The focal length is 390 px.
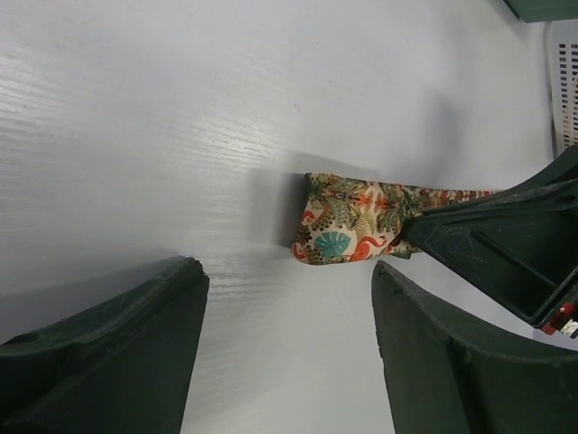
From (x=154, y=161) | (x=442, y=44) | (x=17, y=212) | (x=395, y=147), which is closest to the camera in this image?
(x=17, y=212)

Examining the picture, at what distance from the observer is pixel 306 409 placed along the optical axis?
0.222 m

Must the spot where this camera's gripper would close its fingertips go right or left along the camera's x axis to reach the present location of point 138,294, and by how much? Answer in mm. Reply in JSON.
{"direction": "left", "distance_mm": 39}

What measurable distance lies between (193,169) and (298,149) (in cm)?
5.7

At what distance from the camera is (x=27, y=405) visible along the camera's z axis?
0.057m

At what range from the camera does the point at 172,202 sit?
0.467 ft

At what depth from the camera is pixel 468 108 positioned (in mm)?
330

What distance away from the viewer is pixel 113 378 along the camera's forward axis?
0.078 meters

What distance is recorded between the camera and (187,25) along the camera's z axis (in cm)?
13.6

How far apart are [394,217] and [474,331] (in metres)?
0.129

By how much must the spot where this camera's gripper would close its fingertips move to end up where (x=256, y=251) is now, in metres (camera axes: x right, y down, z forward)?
(-0.014, -0.003, 0.027)

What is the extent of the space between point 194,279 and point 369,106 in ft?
0.482

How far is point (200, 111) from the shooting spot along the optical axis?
145mm

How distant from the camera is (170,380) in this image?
109 mm

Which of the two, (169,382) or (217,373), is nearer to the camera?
(169,382)

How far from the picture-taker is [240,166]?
16.2cm

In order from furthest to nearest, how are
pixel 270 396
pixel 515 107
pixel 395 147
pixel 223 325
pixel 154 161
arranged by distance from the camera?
1. pixel 515 107
2. pixel 395 147
3. pixel 270 396
4. pixel 223 325
5. pixel 154 161

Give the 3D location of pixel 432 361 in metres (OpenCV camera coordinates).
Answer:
(0.029, 0.029, 0.077)

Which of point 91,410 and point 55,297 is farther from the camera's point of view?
point 55,297

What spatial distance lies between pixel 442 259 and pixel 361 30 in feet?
0.424

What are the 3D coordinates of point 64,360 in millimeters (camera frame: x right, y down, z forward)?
(-36, 23, 63)

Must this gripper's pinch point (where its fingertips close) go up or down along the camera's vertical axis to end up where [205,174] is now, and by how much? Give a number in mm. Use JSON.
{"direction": "up", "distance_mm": 34}

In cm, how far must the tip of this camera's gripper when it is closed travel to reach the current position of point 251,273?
3.2

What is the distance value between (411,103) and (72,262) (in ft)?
0.720

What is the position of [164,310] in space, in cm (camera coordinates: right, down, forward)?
(-3.3, 2.5, 10.5)

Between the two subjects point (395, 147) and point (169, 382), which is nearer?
point (169, 382)

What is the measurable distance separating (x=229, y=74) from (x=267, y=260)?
0.269 ft
